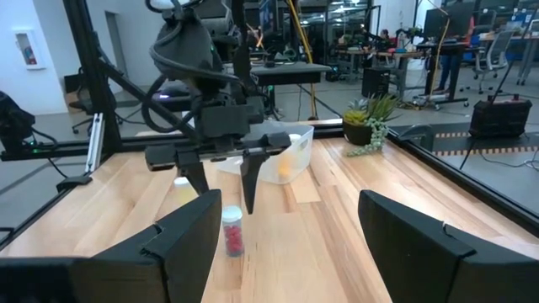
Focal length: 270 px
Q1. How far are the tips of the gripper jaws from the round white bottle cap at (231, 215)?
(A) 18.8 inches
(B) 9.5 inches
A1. B

